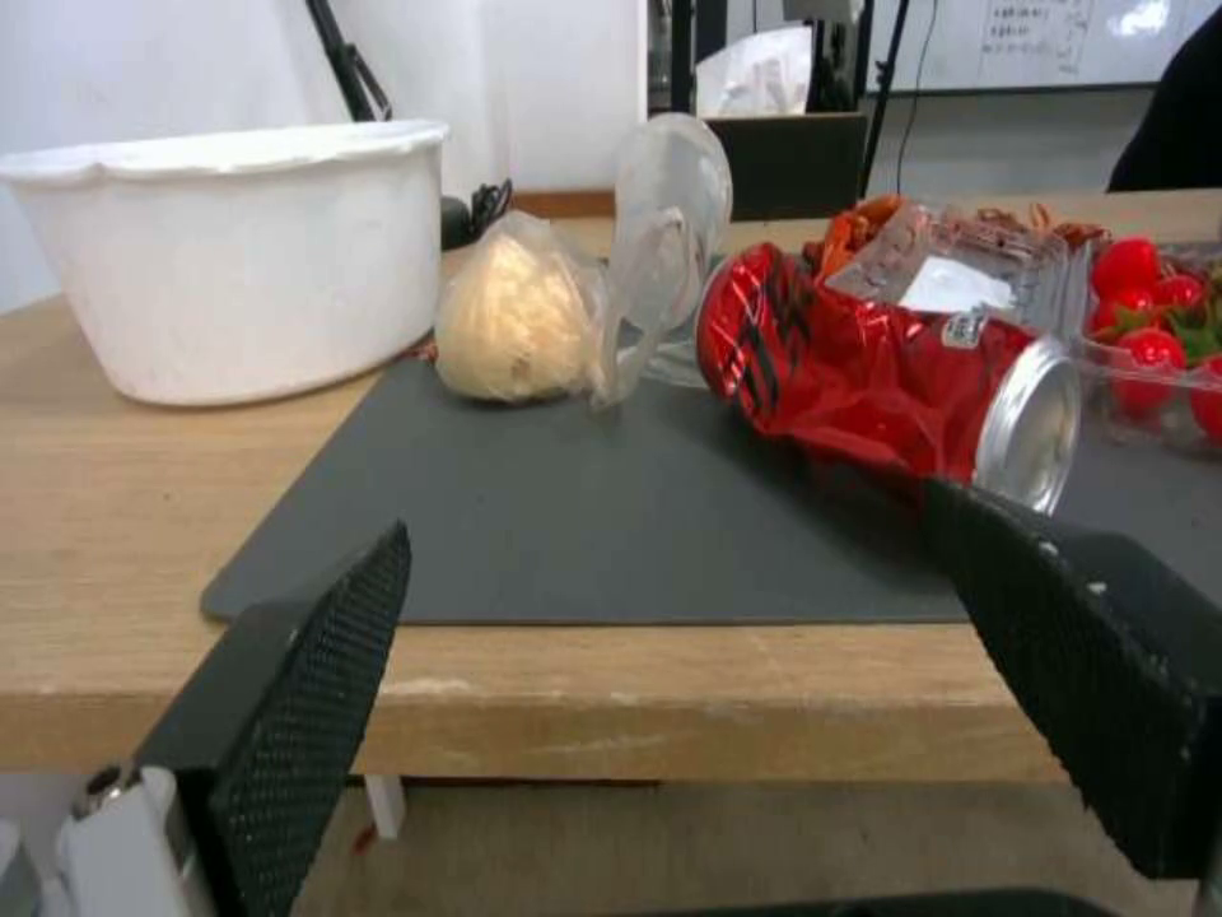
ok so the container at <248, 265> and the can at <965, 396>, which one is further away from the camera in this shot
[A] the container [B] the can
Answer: A
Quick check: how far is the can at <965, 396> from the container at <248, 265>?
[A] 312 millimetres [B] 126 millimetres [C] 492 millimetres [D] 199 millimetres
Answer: A
